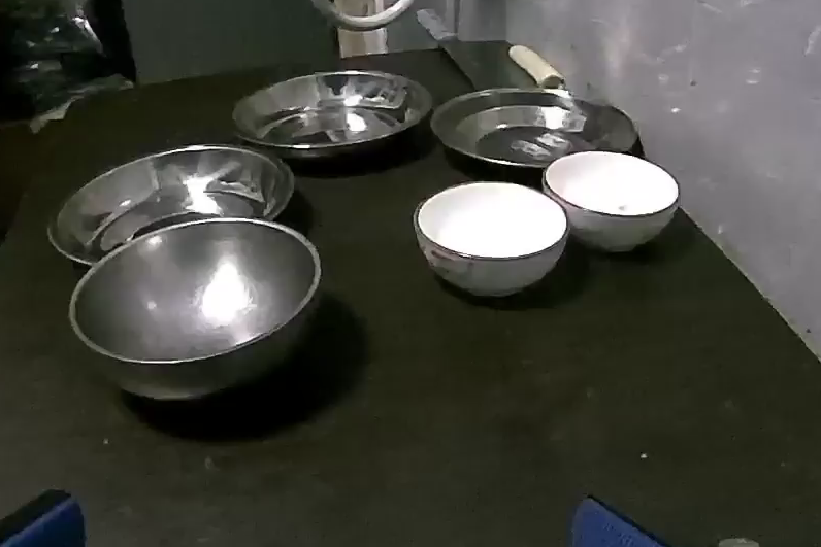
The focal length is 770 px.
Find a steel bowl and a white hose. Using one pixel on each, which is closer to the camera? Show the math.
Steel bowl: pixel (195, 308), depth ≈ 42.2 cm
White hose: pixel (396, 10), depth ≈ 95.1 cm
Depths: 42.2 < 95.1
Answer: steel bowl
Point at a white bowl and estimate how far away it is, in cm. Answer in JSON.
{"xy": [493, 238], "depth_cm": 43.8}
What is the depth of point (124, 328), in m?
0.40
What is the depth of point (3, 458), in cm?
36.1
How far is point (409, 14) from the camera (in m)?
1.01
